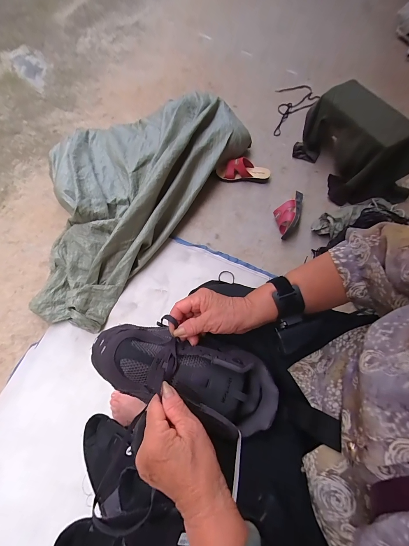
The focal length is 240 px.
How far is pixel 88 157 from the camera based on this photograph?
90.5cm

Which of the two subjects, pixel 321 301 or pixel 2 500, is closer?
pixel 321 301

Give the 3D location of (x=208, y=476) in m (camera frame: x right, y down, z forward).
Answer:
(0.004, 0.183, 0.219)

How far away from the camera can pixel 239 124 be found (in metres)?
1.052

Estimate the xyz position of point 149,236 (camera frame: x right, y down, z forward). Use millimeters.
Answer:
(-193, -130, 861)

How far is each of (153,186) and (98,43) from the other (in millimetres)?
1422

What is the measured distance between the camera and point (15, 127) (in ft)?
4.067

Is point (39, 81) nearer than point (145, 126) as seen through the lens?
No

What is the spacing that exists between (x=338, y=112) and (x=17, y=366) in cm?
146.4

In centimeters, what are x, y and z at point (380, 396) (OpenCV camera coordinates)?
(14.9, 10.4, 20.5)

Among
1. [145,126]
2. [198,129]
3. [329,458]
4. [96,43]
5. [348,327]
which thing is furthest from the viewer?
[96,43]

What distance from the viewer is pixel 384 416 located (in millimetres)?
201

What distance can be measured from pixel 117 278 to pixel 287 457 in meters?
0.705

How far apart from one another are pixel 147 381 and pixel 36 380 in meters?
0.645

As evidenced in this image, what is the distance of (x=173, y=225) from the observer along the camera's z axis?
92.1 cm

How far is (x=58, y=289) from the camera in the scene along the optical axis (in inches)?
32.17

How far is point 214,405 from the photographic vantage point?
331 millimetres

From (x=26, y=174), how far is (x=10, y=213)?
0.688 ft

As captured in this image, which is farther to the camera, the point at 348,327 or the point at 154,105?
the point at 154,105

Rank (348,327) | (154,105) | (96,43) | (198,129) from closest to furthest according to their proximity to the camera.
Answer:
(348,327) → (198,129) → (154,105) → (96,43)

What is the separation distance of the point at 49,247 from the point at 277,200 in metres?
0.948

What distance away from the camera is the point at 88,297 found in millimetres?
809

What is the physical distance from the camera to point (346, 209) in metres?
0.950
